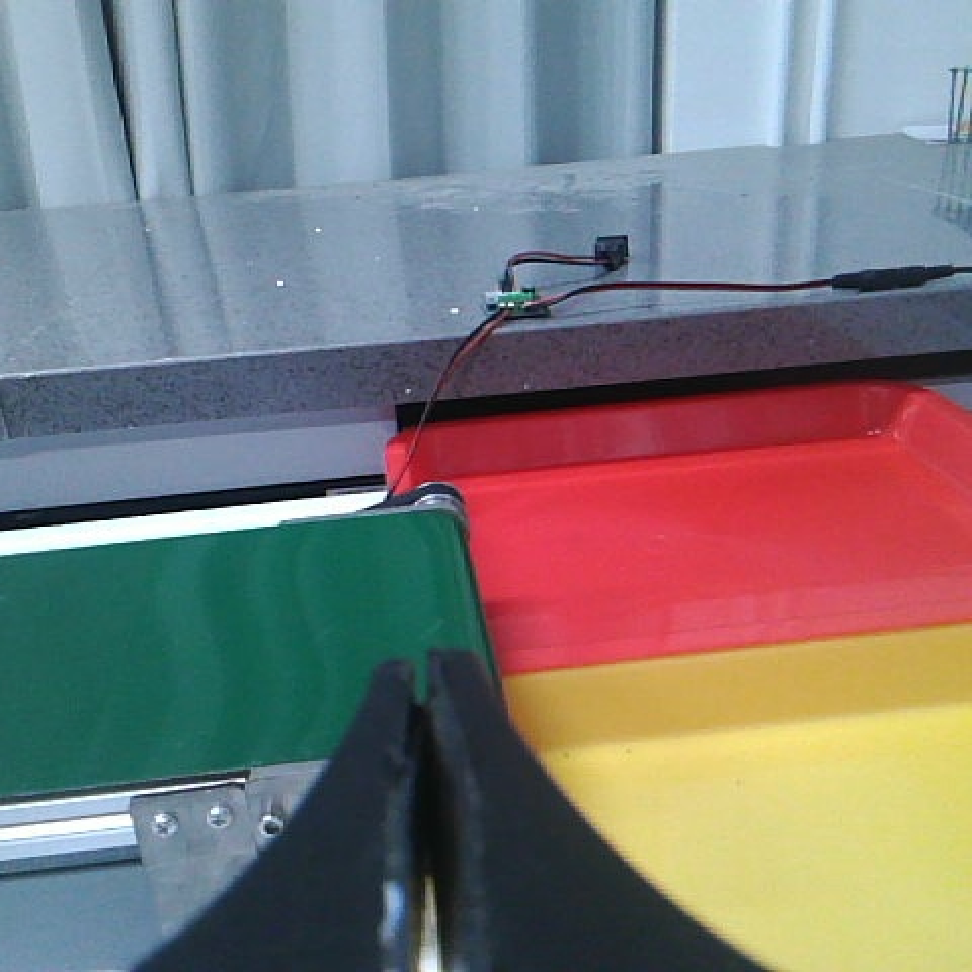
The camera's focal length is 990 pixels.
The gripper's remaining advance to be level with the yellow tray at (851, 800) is 18.8 cm.
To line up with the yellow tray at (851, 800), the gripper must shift right.
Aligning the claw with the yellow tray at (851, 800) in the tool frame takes 14.6 cm right and 16.0 cm down.
